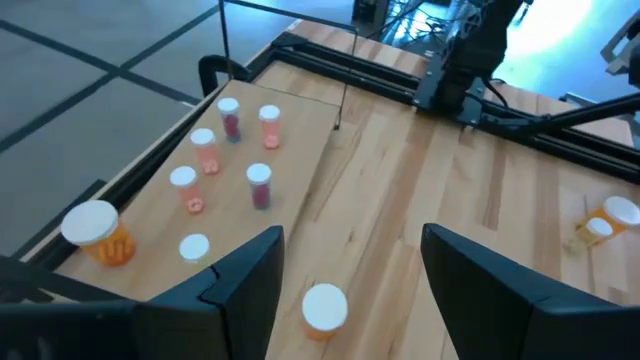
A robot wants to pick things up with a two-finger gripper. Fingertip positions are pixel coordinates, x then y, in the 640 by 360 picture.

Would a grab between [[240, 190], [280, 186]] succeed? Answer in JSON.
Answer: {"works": true}

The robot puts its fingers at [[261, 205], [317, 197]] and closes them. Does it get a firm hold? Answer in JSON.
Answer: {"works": false, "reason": "slips"}

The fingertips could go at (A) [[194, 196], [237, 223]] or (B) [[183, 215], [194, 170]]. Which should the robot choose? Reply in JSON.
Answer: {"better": "B", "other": "finger_hits_object"}

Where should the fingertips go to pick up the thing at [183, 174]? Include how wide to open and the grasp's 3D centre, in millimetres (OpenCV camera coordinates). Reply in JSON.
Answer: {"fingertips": [[168, 199], [209, 184]], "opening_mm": 48, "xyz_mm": [-154, 10, 372]}

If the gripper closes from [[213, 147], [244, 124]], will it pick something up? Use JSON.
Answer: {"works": false, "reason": "finger_hits_object"}

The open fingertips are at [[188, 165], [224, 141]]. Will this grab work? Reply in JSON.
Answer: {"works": true}

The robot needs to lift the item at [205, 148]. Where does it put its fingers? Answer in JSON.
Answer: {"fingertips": [[187, 157], [225, 148]]}

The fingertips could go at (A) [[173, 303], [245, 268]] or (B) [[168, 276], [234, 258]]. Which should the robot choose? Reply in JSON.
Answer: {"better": "B", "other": "slips"}

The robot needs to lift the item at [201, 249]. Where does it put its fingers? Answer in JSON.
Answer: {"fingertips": [[177, 272], [223, 249]]}

